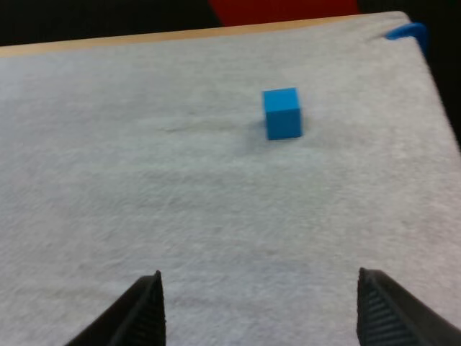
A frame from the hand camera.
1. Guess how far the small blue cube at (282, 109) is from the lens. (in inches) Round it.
19 inches.
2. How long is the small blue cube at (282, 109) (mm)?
55 millimeters.
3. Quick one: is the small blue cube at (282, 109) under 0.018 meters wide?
No.
